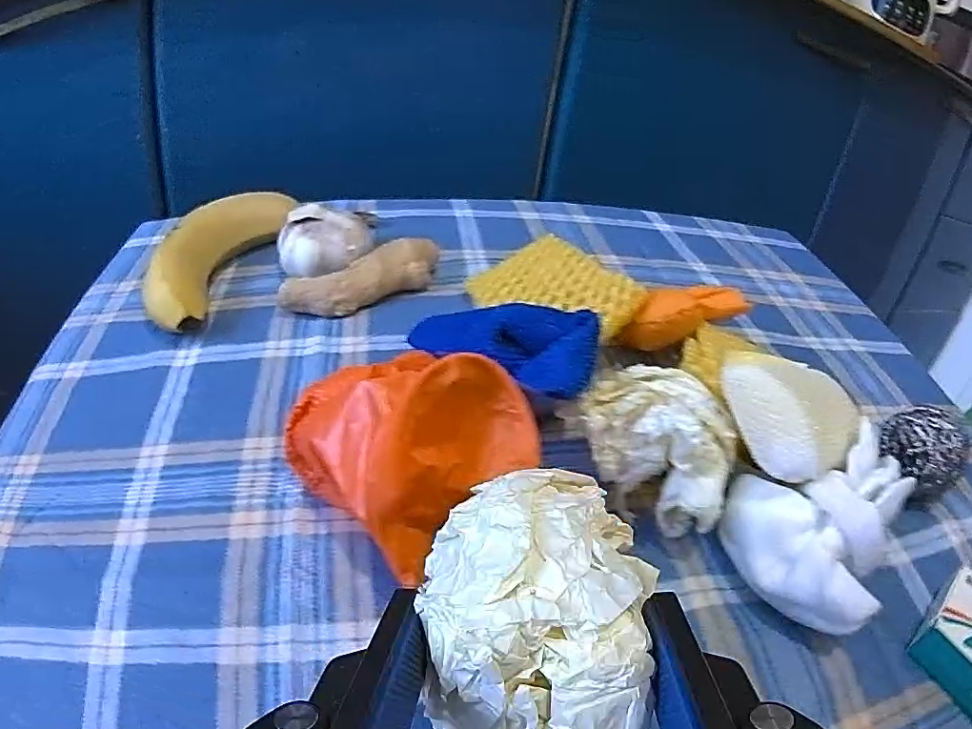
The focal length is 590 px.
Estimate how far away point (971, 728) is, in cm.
16.4
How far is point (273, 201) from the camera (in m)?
0.318
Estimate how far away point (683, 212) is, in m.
0.674
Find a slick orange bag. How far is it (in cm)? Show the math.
Pixel: (397, 440)
Opposite edges: (340, 507), (490, 360)
Apparent size = sqrt((490 - 340)^2 + (507 - 360)^2) = 210 px
Actual size: about 6.2 cm
Depth = focal length * actual size / apparent size = 590 * 6.2 / 210 = 17.4 cm
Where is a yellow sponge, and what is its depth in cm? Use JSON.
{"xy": [551, 273], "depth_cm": 27.9}
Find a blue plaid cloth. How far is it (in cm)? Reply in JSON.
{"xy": [143, 574], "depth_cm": 16.5}
